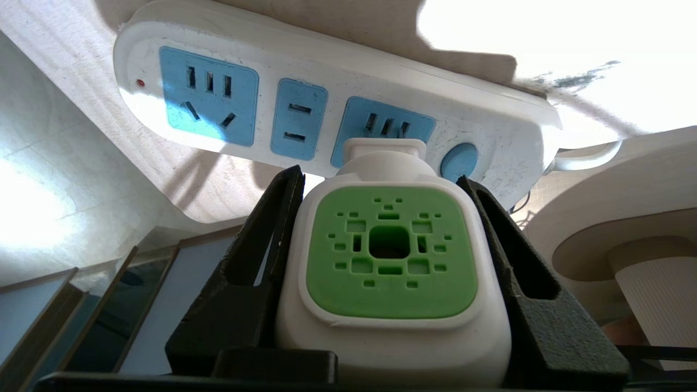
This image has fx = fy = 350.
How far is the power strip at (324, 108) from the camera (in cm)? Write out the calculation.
Actual span ≈ 18.9 cm
Endpoints: (114, 49), (544, 170)
Span in pixels = √((544 − 114)² + (170 − 49)²) = 447 px
Distance from the camera = focal length × actual span ÷ span in pixels = 350 × 18.9 ÷ 447 = 14.8 cm
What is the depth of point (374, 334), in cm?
6.8
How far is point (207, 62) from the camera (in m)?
0.136
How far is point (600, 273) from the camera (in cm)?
143.5
